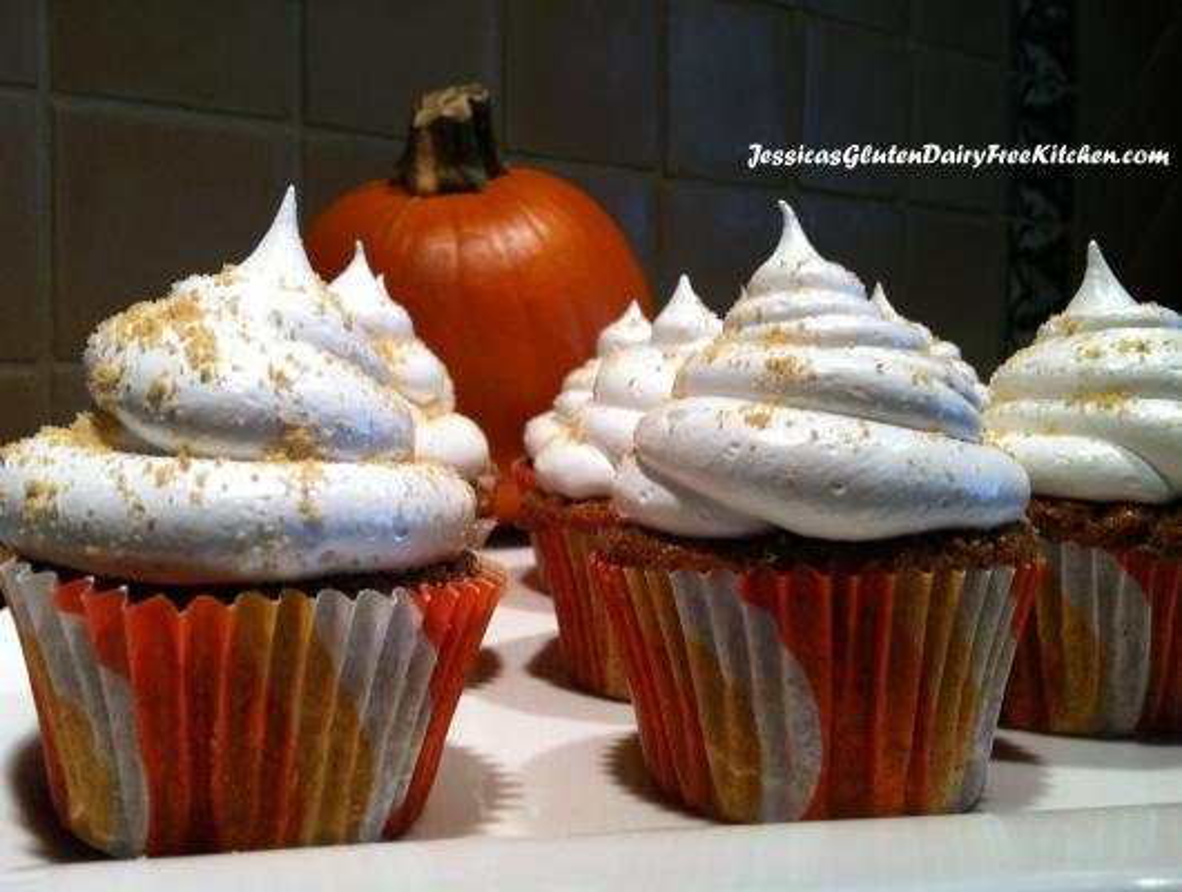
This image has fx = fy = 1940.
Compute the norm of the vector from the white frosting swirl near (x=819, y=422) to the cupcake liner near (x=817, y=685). 1.6in
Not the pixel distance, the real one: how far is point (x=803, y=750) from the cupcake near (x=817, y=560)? 1.2in
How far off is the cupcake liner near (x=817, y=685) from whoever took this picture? 11.8in
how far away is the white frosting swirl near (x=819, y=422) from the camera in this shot 11.6in
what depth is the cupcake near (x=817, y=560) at 11.7in
